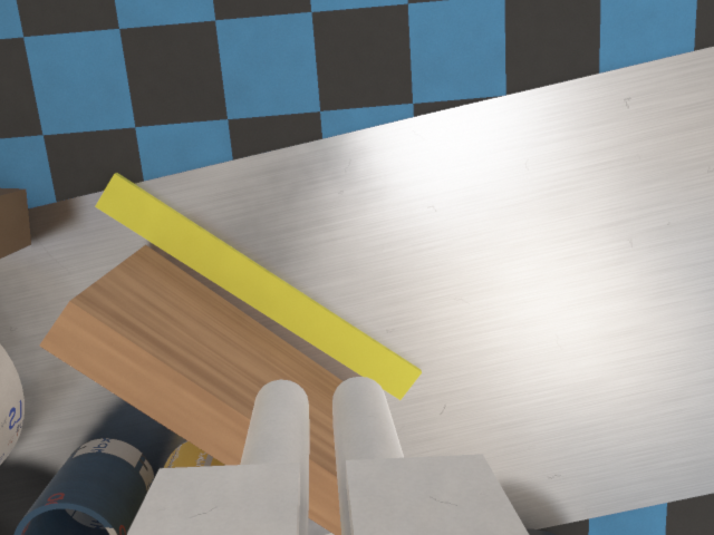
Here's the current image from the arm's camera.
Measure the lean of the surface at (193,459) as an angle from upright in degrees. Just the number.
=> 0
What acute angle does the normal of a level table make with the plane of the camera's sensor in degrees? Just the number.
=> 75
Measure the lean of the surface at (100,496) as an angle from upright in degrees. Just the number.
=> 0
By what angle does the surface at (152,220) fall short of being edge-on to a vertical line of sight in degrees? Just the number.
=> 90
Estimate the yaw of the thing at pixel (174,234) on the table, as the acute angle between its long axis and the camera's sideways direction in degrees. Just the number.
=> 35
